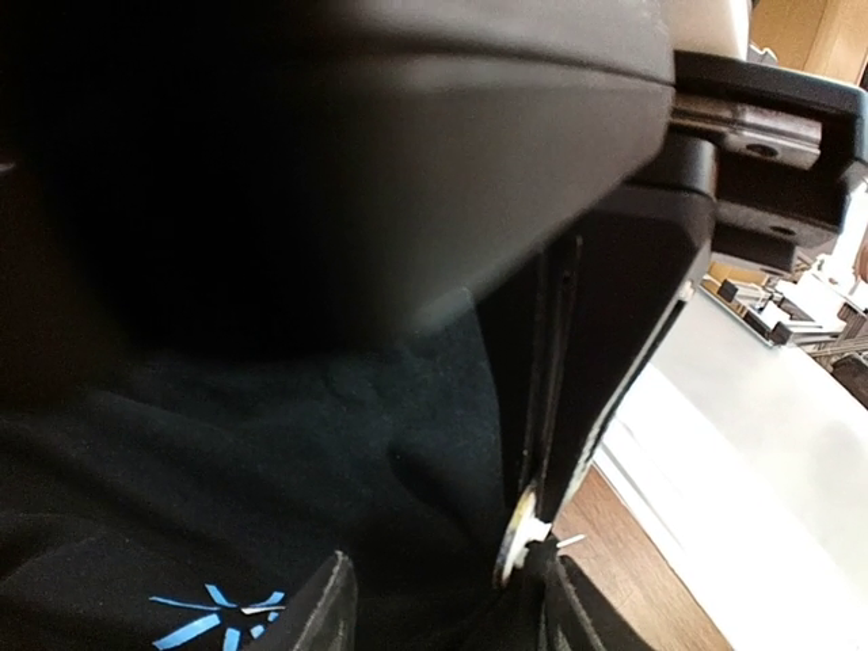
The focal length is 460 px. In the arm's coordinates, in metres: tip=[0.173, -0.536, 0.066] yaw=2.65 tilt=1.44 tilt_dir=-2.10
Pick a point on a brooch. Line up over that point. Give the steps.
Brooch: pixel (517, 539)
Where the gripper would land: (407, 638)
Offset right in the picture ≈ 0.014 m
Offset up in the picture ≈ 0.008 m
Picture right, in the arm's axes = (cos(yaw), sin(yaw)) = (cos(2.65), sin(2.65)) = (-0.882, 0.472)
Picture up, in the arm's axes = (-sin(yaw), cos(yaw)) = (-0.472, -0.882)
Move = offset right · picture right + offset up · picture up = 0.014 · (-0.882, 0.472) + 0.008 · (-0.472, -0.882) = (-0.016, 0.000) m
Target = tip + move = (0.173, -0.536) + (-0.016, 0.000) = (0.157, -0.536) m
Distance to move = √((-0.016)² + 0.000²) = 0.016 m
Lined up already (within 0.02 m)? 0.016 < 0.02, so yes
